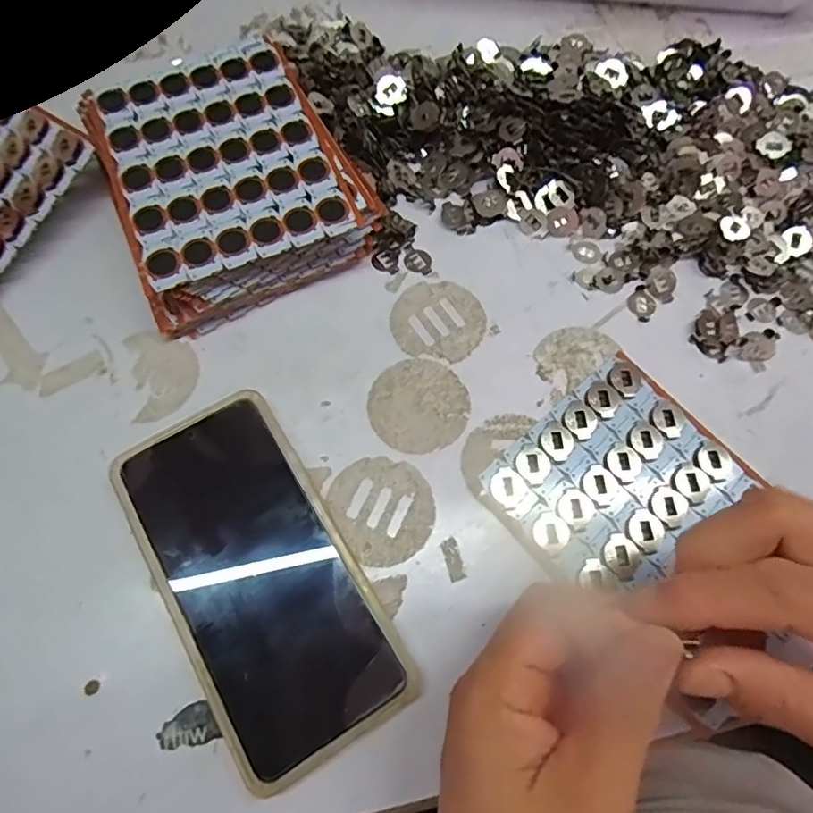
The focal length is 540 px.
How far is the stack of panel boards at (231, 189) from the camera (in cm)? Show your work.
Edges: (188, 62), (274, 299)
True size across the line of sight ≈ 14.9 cm
Size in pixels = √((274 − 188)² + (299 − 62)²) = 252 px
Distance = focal length × true size ÷ size in pixels = 540 × 14.9 ÷ 252 = 31.9 cm
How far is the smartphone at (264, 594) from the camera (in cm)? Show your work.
Edges: (174, 426), (341, 748)
True size across the line of sight ≈ 17.1 cm
Size in pixels = √((341 − 174)² + (748 − 426)²) = 363 px
Distance = focal length × true size ÷ size in pixels = 540 × 17.1 ÷ 363 = 25.4 cm
